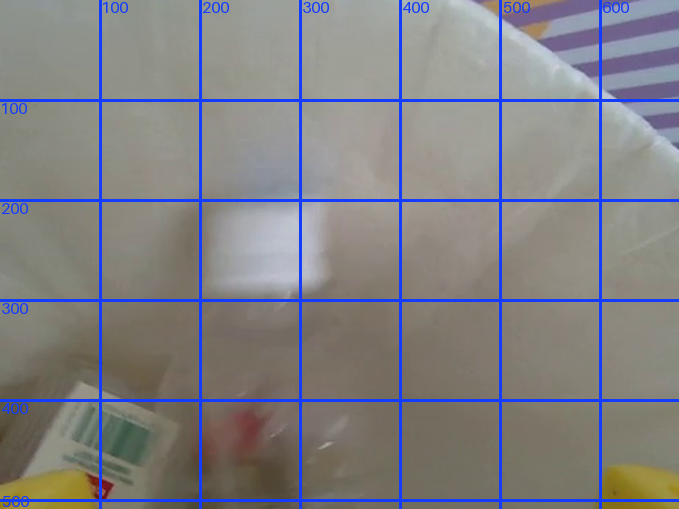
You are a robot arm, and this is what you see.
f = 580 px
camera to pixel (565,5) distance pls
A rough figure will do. 155 mm.
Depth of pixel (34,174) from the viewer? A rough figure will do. 140 mm.
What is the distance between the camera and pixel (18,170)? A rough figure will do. 138 mm.
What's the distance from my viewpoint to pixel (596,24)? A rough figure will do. 153 mm.
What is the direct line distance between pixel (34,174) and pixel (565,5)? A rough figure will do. 143 mm.
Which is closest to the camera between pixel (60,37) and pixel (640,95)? Pixel (60,37).
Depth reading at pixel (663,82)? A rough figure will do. 153 mm.
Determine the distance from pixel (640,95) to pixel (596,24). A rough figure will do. 23 mm.
